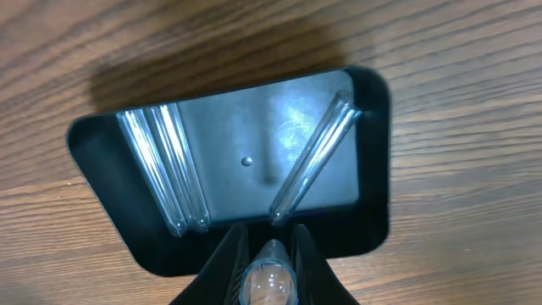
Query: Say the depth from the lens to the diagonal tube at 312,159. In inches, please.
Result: Approximately 7.9 inches.
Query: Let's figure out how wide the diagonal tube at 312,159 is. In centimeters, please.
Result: Approximately 1.9 centimeters.
